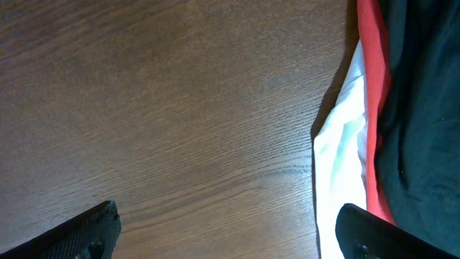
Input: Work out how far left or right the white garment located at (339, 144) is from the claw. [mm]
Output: right by 102
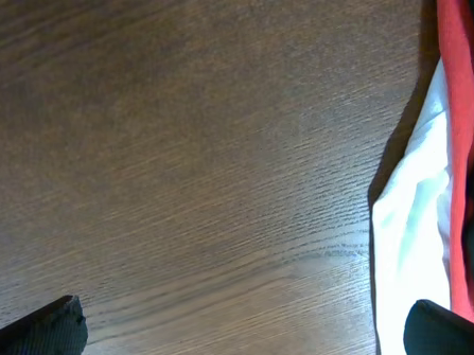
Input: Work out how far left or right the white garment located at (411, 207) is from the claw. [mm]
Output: right by 103
